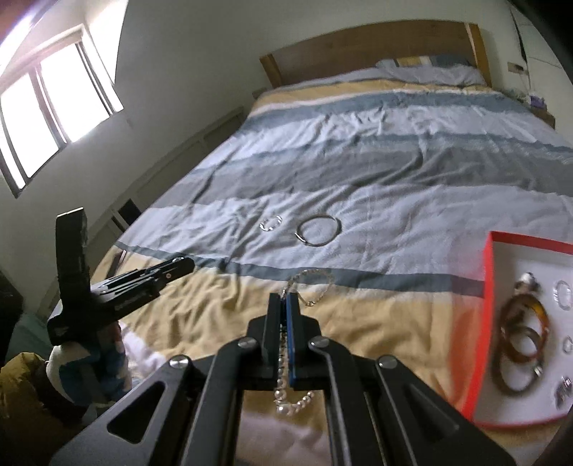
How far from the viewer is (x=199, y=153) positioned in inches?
62.52

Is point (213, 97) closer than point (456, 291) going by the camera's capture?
No

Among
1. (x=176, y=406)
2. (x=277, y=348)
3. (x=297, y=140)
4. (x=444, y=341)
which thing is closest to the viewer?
(x=176, y=406)

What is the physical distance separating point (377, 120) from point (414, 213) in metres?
0.490

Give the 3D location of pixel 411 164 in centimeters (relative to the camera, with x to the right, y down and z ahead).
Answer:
(25.3, -15.2, 36.0)

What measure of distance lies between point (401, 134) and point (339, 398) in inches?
23.92

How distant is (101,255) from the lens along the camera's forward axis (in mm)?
1031

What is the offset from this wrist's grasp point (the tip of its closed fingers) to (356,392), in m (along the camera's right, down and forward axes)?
(0.020, 0.008, -0.078)

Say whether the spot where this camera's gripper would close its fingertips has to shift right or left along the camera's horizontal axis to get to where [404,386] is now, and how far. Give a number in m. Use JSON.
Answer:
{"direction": "right", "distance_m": 0.039}

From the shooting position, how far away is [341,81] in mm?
1094

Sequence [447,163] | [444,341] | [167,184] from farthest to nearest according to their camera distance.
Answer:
[167,184] > [447,163] > [444,341]

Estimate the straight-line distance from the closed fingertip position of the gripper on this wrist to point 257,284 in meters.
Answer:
0.179

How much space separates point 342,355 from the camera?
0.070 m

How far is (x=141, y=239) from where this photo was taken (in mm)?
596

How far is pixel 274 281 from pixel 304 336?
0.210 m

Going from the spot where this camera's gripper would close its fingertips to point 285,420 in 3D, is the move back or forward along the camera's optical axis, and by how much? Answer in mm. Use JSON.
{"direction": "forward", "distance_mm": 30}

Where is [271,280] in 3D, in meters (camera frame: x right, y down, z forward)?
(-0.015, 0.053, 0.300)

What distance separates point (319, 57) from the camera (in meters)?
1.239

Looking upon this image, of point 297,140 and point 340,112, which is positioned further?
point 340,112

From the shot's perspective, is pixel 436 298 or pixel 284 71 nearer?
pixel 436 298

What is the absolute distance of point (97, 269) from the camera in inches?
23.49

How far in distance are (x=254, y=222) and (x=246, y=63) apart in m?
1.944

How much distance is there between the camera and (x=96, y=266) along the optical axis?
99.5cm

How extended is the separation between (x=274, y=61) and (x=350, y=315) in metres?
1.998

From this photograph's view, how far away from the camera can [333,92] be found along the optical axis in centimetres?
106.7

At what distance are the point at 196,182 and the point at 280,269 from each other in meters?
0.596

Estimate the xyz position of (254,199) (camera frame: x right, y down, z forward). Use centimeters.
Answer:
(-6.3, -9.4, 48.0)
